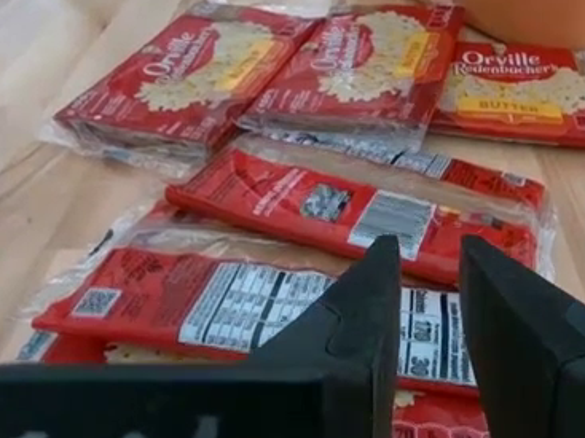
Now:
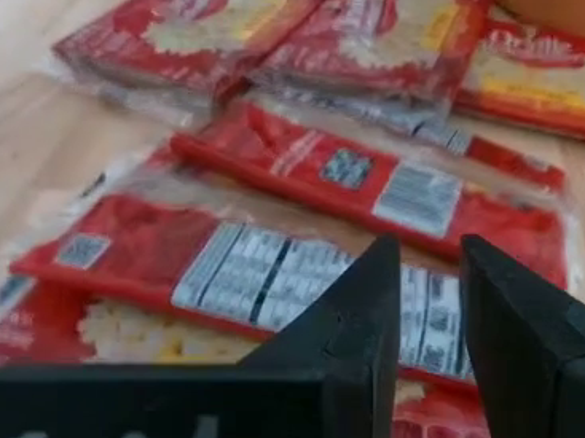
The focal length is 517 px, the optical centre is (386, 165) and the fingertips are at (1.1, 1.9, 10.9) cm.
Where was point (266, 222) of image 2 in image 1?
[260, 259]
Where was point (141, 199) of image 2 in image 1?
[145, 250]
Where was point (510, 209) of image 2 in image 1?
[483, 227]
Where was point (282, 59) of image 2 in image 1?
[268, 103]
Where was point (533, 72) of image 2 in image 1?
[504, 87]
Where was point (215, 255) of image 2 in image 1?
[216, 293]
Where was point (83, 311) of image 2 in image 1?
[102, 357]
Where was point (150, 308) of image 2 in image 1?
[160, 348]
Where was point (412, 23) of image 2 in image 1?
[386, 54]
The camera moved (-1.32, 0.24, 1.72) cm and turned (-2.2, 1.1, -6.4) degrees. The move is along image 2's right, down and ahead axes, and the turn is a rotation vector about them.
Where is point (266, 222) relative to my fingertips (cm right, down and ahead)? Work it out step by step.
In image 1: (260, 259)
Lens distortion: small
With the camera's turn undone = (260, 259) rotated by (2.2, -1.1, 6.4) degrees = (242, 224)
Shift in x = 242 - 266 = -24 px
Pixels from centre = 242 - 386 = -144 px
Depth = (focal length · move right - pixels from centre · move ahead) / shift = (517 · (-1.32) - (-144) · 1.72) / (-24) = (-682.44 - (-247.68)) / (-24) = -434.76 / (-24) = 18.1 cm
Right of the camera = (x - centre x) · depth / focal length = (266 - 386) · 18.1 / 517 = -4.2 cm
Down from the camera = (y - centre y) · depth / focal length = (222 - 165) · 18.1 / 517 = 2.0 cm
From the fingertips = (right, down, depth) - fingertips = (-4.2, 2.0, 18.1) - (1.1, 1.9, 10.9) = (-5.3, 0.1, 7.2) cm
Is that point where the fingertips would close? no
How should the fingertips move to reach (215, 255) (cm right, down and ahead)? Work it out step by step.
In image 1: (216, 293)
Lens distortion: small
With the camera's turn undone = (216, 293) rotated by (2.2, -1.1, 6.4) degrees = (194, 253)
Shift in x = 194 - 215 = -21 px
Pixels from centre = 194 - 386 = -192 px
Depth = (focal length · move right - pixels from centre · move ahead) / shift = (517 · (-1.32) - (-192) · 1.72) / (-21) = (-682.44 - (-330.24)) / (-21) = -352.2 / (-21) = 16.8 cm
Right of the camera = (x - centre x) · depth / focal length = (215 - 386) · 16.8 / 517 = -5.6 cm
Down from the camera = (y - centre y) · depth / focal length = (255 - 165) · 16.8 / 517 = 2.9 cm
From the fingertips = (right, down, depth) - fingertips = (-5.6, 2.9, 16.8) - (1.1, 1.9, 10.9) = (-6.7, 1.0, 5.9) cm
Is that point where the fingertips would close? no
